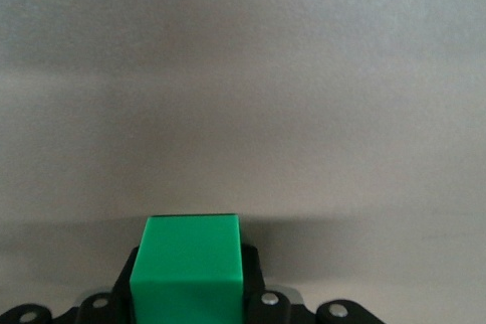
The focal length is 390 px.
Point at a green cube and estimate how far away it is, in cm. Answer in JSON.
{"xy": [188, 270], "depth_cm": 12.1}
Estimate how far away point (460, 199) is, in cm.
14.1
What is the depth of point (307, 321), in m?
0.112
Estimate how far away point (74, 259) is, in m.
0.152
